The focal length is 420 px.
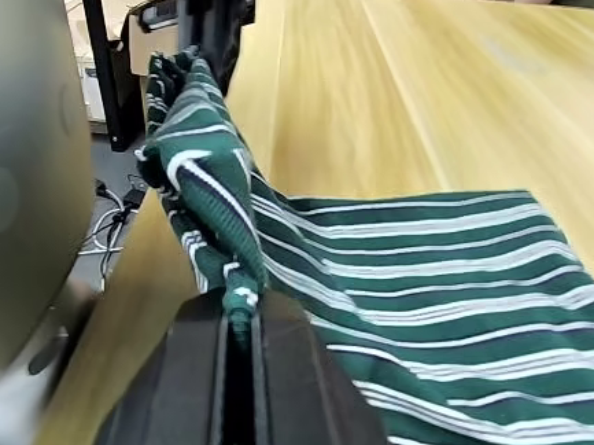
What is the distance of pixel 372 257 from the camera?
263 millimetres

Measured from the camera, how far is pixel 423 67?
1.856 feet

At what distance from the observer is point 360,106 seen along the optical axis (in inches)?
18.19

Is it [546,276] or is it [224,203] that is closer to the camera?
[224,203]

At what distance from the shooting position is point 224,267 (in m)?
0.092

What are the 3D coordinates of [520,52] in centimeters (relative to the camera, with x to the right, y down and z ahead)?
(30.6, -23.2, 64.5)

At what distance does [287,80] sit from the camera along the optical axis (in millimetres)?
501

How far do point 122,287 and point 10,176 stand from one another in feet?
0.386

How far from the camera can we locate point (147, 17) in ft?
0.970

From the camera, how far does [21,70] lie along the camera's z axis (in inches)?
5.19

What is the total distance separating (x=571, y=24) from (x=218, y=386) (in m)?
0.954

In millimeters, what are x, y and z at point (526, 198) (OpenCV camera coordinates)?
(156, -15, 311)

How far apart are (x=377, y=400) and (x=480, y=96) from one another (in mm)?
421

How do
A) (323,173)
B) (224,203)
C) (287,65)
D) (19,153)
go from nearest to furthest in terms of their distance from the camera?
(224,203) < (19,153) < (323,173) < (287,65)

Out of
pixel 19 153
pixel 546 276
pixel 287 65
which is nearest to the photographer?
pixel 19 153

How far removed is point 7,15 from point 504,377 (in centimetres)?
24.7

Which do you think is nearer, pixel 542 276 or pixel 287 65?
pixel 542 276

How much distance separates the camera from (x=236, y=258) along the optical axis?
0.092 m

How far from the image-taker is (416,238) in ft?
0.922

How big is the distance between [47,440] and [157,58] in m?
0.181

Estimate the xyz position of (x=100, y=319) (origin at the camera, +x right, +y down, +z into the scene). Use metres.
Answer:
(-0.110, 0.054, 0.219)

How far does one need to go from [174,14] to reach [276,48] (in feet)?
1.046
